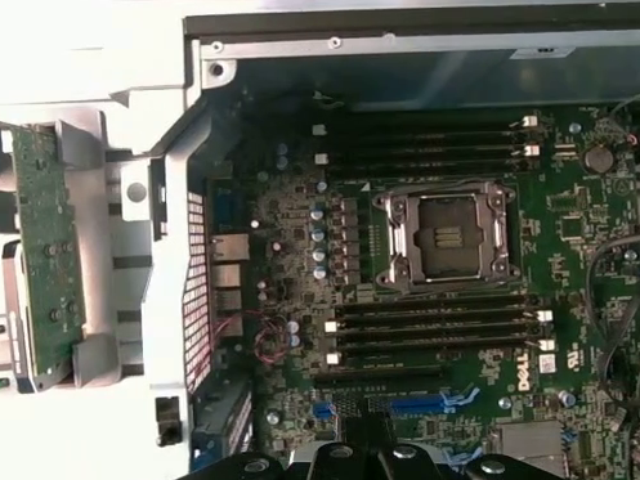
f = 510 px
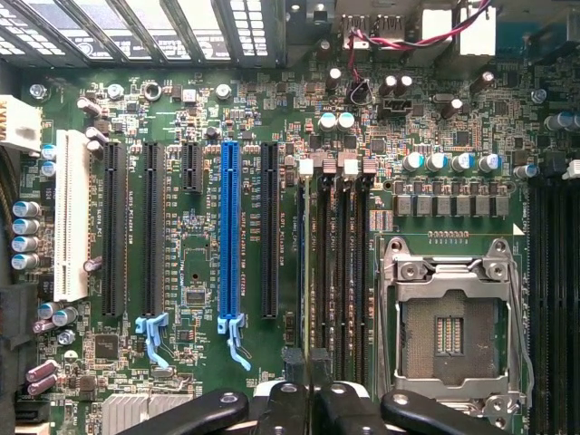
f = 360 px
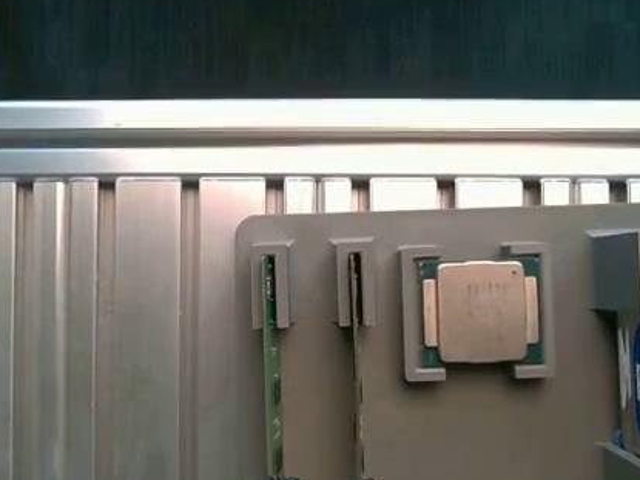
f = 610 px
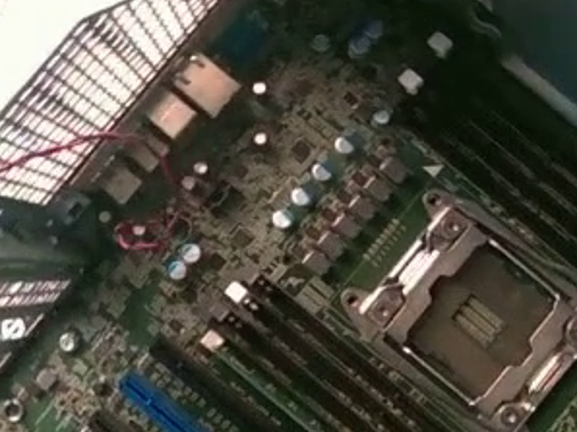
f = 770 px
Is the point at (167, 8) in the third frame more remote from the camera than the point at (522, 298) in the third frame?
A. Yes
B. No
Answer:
A
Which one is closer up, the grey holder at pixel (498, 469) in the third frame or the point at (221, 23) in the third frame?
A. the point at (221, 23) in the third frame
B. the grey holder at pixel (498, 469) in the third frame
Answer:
B
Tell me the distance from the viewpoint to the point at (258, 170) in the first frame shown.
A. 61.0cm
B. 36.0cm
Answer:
B
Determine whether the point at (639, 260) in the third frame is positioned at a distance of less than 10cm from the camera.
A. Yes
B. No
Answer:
B
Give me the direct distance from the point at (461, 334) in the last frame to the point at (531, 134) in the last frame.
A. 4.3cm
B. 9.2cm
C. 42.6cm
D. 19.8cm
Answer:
B
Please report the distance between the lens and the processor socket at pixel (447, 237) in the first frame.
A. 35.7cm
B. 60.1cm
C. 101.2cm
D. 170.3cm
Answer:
A
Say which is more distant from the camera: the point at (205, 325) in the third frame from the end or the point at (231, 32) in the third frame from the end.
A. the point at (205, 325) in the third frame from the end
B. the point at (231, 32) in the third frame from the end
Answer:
A
